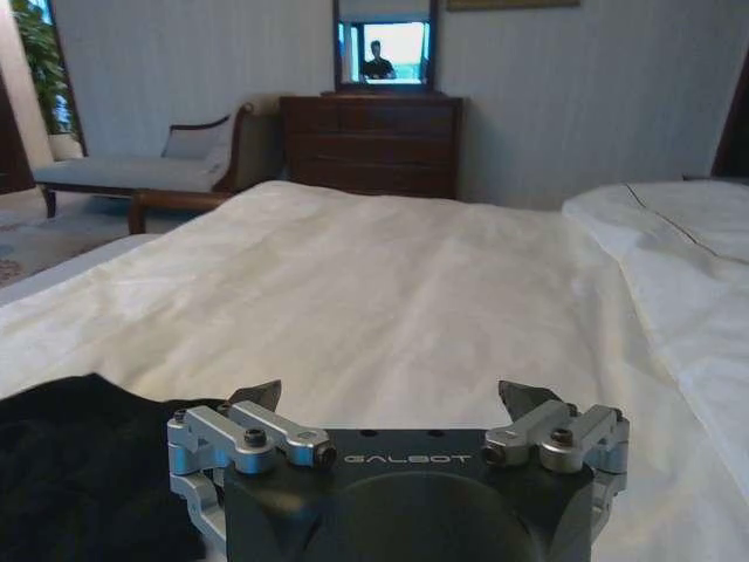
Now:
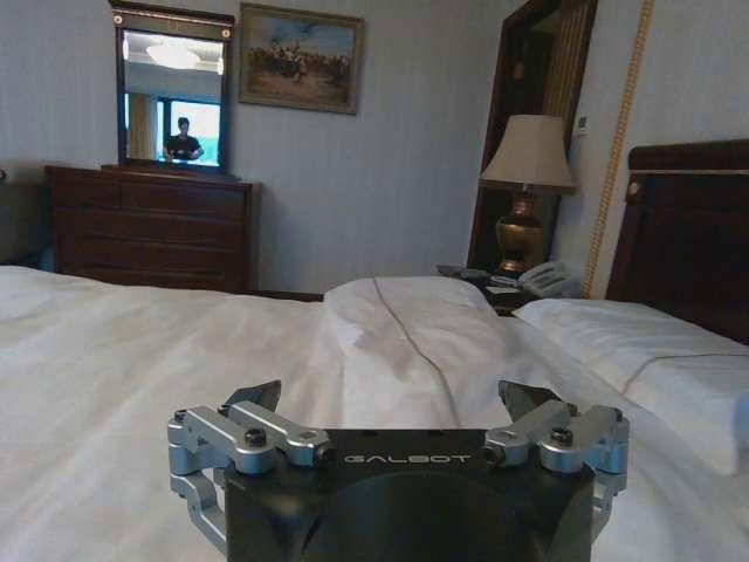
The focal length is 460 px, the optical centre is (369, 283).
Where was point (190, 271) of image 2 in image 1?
[400, 189]
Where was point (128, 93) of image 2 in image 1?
[341, 21]
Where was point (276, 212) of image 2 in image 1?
[482, 127]
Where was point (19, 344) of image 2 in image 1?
[318, 238]
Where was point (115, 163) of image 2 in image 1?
[332, 89]
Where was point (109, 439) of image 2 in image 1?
[424, 312]
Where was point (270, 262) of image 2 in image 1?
[474, 181]
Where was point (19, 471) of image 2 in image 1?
[366, 328]
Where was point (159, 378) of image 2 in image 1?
[442, 269]
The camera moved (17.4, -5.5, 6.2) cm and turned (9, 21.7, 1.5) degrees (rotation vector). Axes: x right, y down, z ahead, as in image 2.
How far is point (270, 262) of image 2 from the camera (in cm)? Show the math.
In image 1: (474, 181)
Lens distortion: small
Without the rotation = (474, 181) rotated by (-9, -21.7, -1.5) degrees = (295, 256)
Parallax in x = 295 - 270 = 25 px
Pixels from centre = 295 - 369 = -74 px
Depth = (focal length · move right - pixels from centre · move ahead) / parallax = (460 · 17.4 - (-74) · 6.2) / 25 = (8004 - (-458.8)) / 25 = 8462.8 / 25 = 338.5 cm
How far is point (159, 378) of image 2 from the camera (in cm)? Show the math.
In image 1: (442, 269)
Lens distortion: small
Without the rotation = (442, 269) rotated by (-9, -21.7, -1.5) degrees = (266, 343)
Parallax in x = 266 - 159 = 107 px
Pixels from centre = 266 - 369 = -103 px
Depth = (focal length · move right - pixels from centre · move ahead) / parallax = (460 · 17.4 - (-103) · 6.2) / 107 = (8004 - (-638.6)) / 107 = 8642.6 / 107 = 80.8 cm
